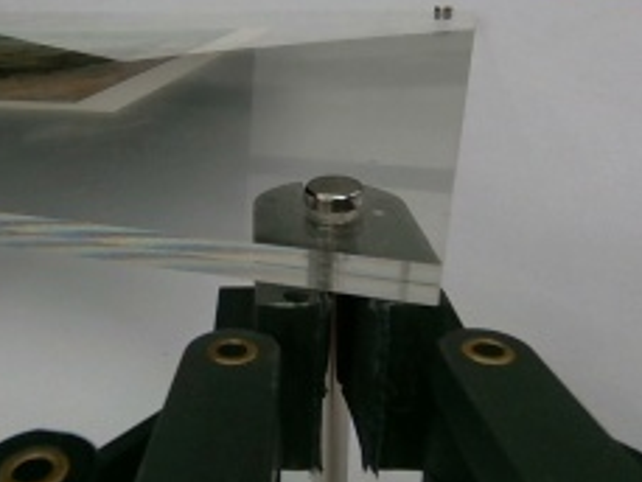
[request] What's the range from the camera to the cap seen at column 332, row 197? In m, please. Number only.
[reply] 0.090
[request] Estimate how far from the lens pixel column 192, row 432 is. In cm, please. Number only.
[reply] 5.9
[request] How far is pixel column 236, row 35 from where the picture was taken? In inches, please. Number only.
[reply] 11.6
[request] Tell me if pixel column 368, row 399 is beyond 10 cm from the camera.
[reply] No.
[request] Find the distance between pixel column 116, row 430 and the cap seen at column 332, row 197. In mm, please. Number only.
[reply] 103
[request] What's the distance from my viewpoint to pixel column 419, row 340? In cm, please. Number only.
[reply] 8.1
